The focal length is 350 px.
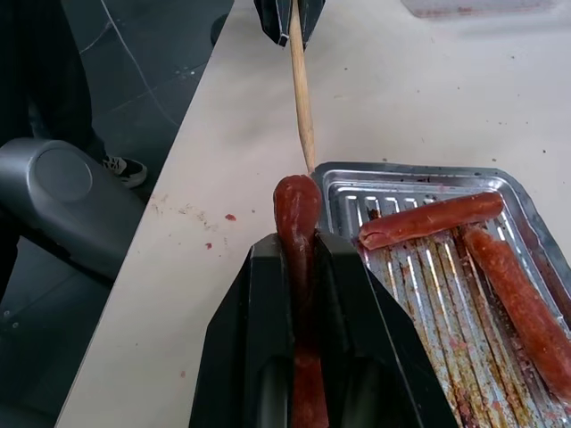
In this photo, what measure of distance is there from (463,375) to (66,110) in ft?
3.409

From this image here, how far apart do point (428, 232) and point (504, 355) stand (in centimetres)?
7.0

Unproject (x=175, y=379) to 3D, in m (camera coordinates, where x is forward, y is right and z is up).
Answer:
(0.158, -0.047, -0.076)

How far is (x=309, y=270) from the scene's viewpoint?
0.085 m

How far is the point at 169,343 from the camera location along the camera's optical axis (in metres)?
0.165

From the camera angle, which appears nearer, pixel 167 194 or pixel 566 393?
pixel 566 393

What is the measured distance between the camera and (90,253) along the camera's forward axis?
0.386 metres

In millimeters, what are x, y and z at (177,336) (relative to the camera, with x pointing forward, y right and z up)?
(168, -49, -60)

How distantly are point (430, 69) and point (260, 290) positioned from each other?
30.3 cm

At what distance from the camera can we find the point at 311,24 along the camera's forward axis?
153mm

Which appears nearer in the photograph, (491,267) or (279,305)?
(279,305)

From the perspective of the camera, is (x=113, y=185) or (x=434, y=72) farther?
(x=113, y=185)

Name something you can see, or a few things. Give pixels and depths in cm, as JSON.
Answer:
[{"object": "sausage", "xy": [296, 215], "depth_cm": 9.1}]

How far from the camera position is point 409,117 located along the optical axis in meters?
0.265

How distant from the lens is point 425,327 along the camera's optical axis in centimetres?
17.7

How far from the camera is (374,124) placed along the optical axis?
257 millimetres

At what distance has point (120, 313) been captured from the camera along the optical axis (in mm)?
169

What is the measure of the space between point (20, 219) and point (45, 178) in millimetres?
60
